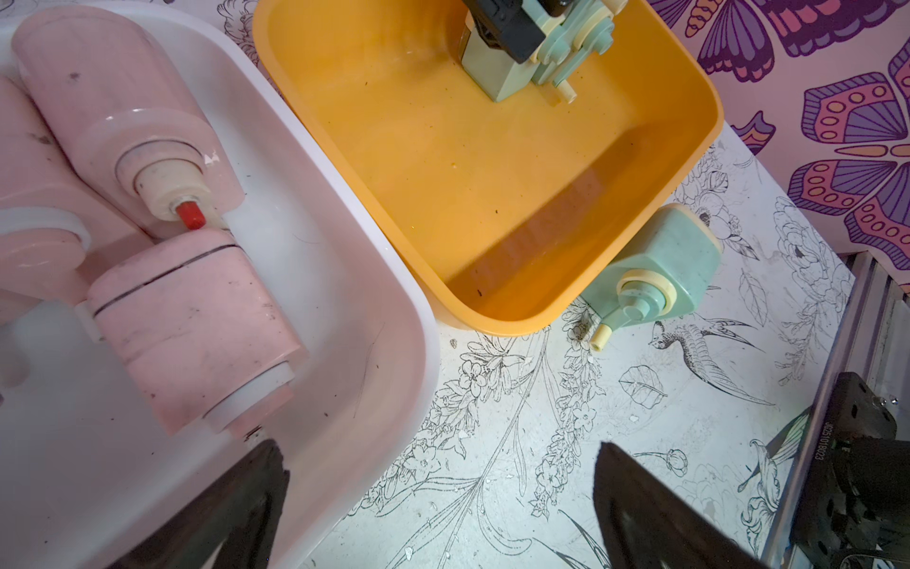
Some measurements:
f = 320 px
Which way along the left-right axis of the frame is the hand from the white tray at (96, 475)? Return JSON.

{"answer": "right"}

Compared with the yellow bin at (510, 192), is the white tray at (96, 475) farther from the camera or closer to it? Return JSON.

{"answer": "closer"}

is the robot's hand on the left or right of the yellow bin at (510, 192) in this shot? Return JSON.

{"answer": "left"}

